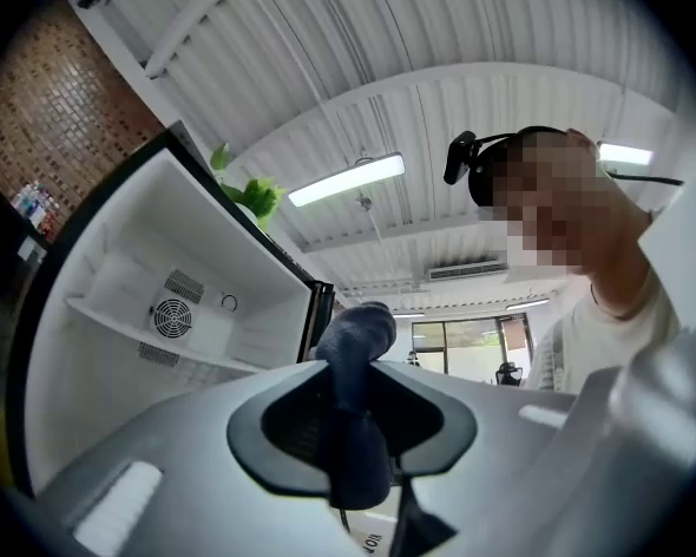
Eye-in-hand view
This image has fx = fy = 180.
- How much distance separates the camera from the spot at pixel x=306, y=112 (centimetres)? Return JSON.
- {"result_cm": 118.1}
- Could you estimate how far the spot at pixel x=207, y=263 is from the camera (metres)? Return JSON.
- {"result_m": 0.339}
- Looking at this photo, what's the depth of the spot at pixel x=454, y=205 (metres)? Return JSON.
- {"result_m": 2.055}
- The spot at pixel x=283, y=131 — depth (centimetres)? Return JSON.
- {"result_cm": 132.6}
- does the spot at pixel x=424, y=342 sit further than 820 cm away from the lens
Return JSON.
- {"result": false}
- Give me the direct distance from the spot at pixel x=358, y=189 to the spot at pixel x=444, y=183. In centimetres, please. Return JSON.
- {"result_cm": 103.4}
